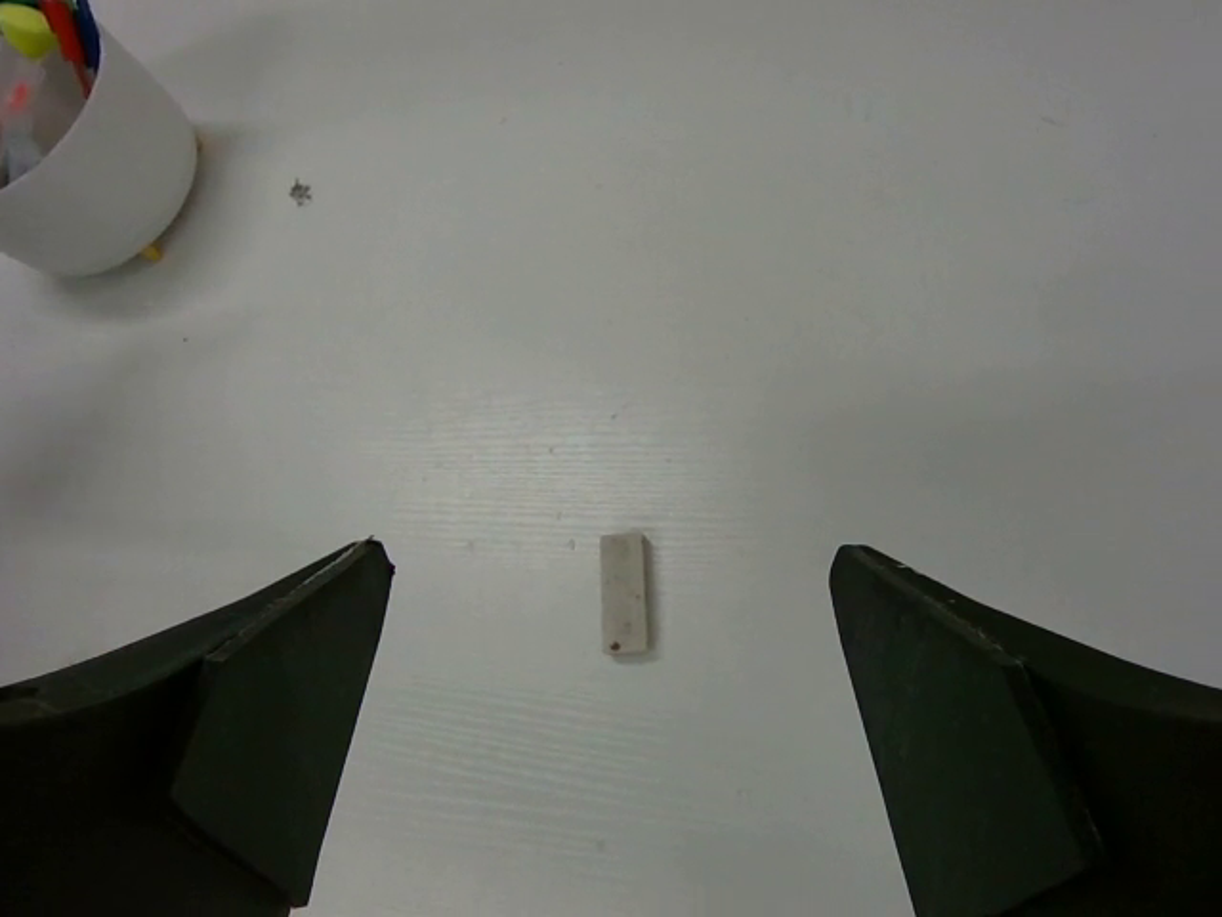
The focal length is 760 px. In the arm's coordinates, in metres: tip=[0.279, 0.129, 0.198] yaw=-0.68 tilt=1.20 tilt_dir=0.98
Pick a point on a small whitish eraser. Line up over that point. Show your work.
Small whitish eraser: at (625, 593)
Spot straight below the gripper: (712, 647)
Error right in the picture ≈ -0.037 m
Error up in the picture ≈ 0.024 m
Picture right, in the arm's axes = (cos(yaw), sin(yaw)) = (cos(-0.68), sin(-0.68)) = (0.778, -0.629)
Picture up, in the arm's axes = (-sin(yaw), cos(yaw)) = (0.629, 0.778)
Move = error right · picture right + error up · picture up = -0.037 · (0.778, -0.629) + 0.024 · (0.629, 0.778) = (-0.014, 0.042) m
Target = tip + move = (0.279, 0.129) + (-0.014, 0.042) = (0.265, 0.171) m
Distance to move = √((-0.014)² + 0.042²) = 0.044 m
Lined up before moving (within 0.02 m)? 0.044 ≥ 0.02, so no
